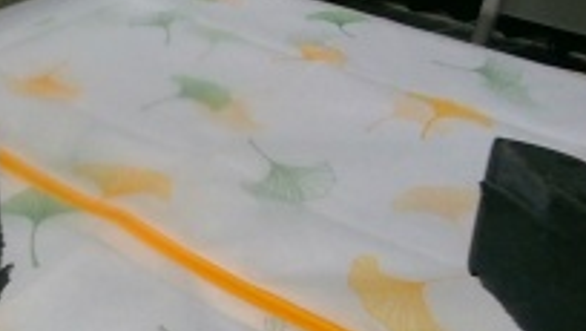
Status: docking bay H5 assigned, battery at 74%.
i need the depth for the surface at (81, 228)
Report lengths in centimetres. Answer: 29.0 cm
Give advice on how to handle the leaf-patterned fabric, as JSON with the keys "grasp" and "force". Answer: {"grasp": "pinch a fold or edge of the fabric", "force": "gentle"}
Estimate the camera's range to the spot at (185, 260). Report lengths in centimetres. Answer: 28.5 cm
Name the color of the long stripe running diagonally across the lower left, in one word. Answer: Orange
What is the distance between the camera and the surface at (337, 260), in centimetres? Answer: 30.2 cm
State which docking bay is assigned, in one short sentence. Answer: The assigned docking bay is H5.
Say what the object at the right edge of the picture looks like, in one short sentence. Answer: It is a dark, blocky object that looks like a gripper finger.
